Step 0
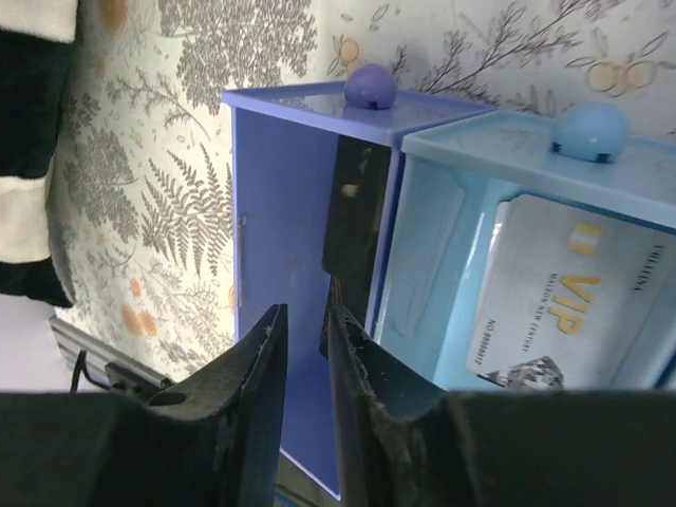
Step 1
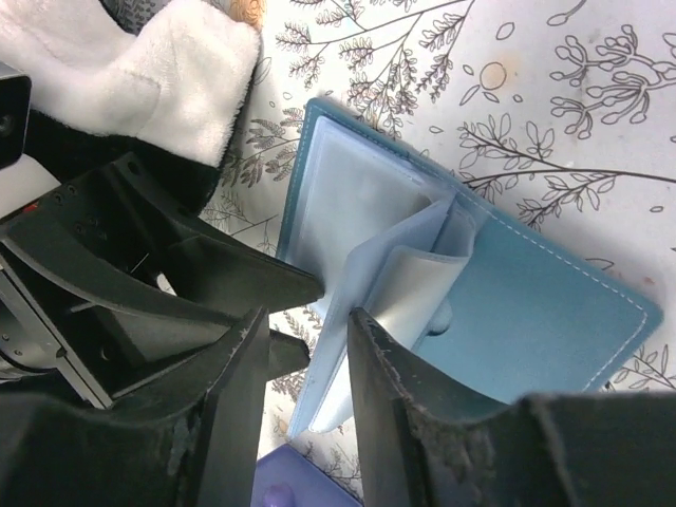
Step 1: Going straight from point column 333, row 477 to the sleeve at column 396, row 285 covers 19 centimetres.
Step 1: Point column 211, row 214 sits 31 centimetres from the camera.
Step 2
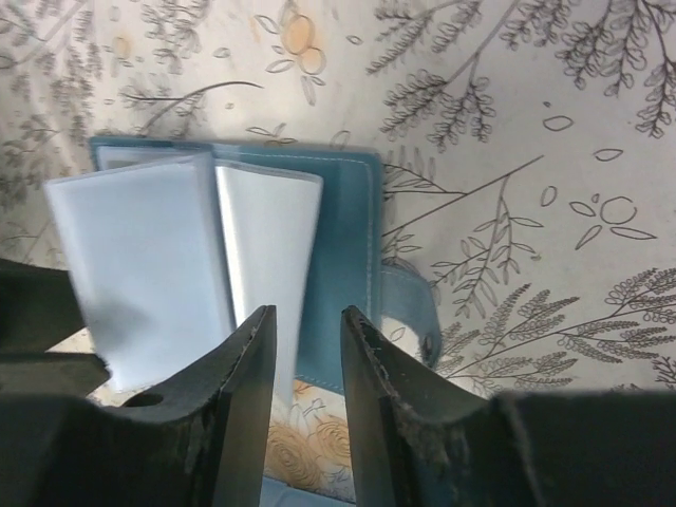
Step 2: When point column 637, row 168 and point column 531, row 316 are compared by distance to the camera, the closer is point column 637, row 168.
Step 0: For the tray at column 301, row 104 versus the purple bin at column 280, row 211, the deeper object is the purple bin.
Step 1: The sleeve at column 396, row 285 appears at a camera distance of 16 centimetres.
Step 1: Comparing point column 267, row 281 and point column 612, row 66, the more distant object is point column 267, row 281.
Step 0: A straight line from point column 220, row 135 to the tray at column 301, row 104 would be 15 centimetres long.
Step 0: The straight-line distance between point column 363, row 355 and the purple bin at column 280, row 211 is 12 centimetres.
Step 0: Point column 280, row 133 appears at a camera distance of 19 centimetres.
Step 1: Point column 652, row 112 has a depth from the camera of 13 centimetres.
